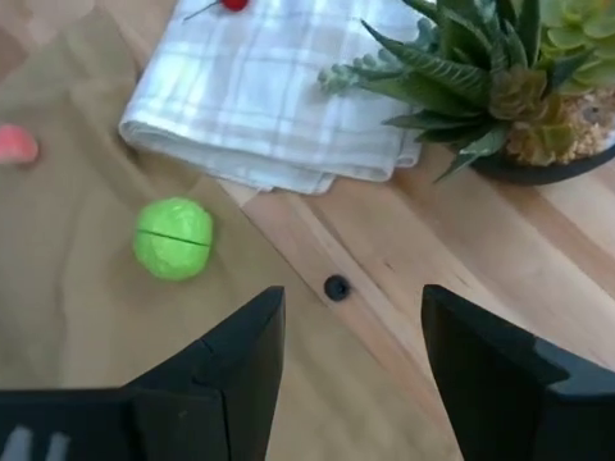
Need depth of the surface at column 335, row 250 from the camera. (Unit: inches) About 10.3 in
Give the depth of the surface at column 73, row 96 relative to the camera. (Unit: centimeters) About 34.4 cm
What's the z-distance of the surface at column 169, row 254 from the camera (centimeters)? About 25.2 cm
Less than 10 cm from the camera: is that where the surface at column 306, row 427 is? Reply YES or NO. NO
